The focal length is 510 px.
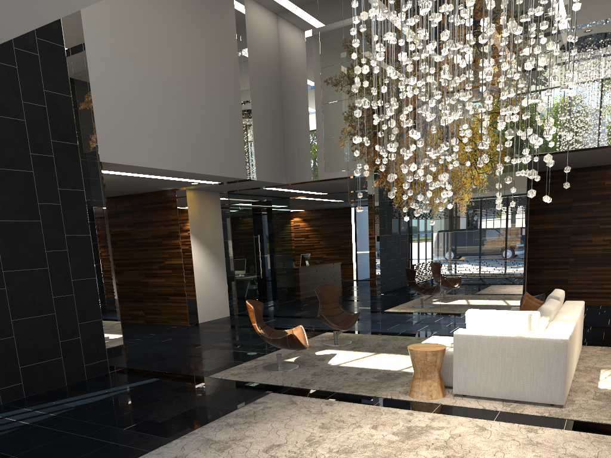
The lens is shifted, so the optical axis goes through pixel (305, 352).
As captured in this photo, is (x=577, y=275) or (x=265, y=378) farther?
(x=577, y=275)

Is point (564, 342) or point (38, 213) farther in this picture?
point (38, 213)

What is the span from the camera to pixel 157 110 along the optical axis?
756cm

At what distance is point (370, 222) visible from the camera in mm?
9846

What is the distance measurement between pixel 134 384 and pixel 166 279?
16.5 ft

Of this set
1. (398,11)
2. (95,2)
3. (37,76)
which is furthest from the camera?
(398,11)

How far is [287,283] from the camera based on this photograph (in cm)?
1416

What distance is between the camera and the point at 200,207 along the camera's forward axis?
11013mm

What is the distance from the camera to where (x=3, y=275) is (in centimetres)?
580

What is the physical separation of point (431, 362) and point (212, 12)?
7.09 meters

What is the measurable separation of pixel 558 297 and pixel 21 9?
5751 mm

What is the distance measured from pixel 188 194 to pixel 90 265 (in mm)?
4490

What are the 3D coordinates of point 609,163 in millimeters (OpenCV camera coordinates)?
(5912, -3674, 10005)

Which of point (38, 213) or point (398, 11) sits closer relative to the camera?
point (38, 213)

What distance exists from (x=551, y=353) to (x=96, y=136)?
606 centimetres

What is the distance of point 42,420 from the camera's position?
522cm

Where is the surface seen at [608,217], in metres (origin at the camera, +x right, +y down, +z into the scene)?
(6.10, -2.71, 10.35)

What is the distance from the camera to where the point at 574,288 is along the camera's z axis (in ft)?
35.8

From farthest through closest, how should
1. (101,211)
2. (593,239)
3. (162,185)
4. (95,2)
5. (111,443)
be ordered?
(593,239), (162,185), (101,211), (111,443), (95,2)

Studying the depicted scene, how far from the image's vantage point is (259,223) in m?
12.9

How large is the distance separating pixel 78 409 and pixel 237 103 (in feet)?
20.6

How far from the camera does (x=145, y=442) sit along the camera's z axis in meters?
4.49

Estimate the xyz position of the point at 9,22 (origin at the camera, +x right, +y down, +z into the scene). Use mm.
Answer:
(-1499, -1668, 2603)
